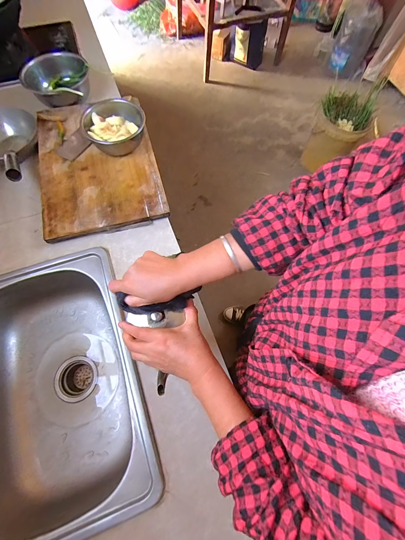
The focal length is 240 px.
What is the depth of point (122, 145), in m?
0.629
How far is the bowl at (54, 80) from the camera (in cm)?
75.2
